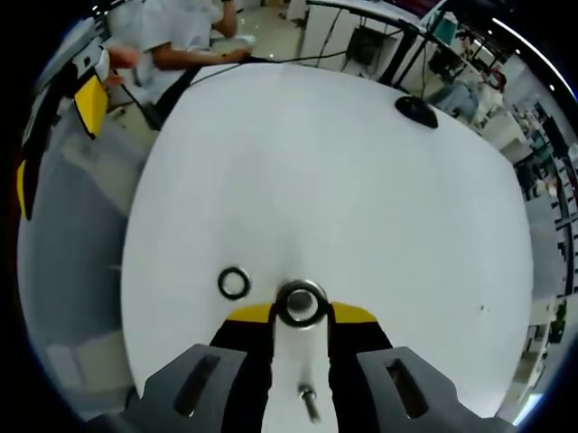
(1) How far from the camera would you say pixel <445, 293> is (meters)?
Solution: ~0.201 meters
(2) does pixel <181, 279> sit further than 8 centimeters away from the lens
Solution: yes
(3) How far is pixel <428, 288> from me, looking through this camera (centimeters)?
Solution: ~20.1 centimeters
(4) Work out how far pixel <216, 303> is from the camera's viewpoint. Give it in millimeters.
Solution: ~173 millimeters
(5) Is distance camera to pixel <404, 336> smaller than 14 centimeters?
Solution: no
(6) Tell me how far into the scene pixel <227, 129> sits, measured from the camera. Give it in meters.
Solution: ~0.234 meters
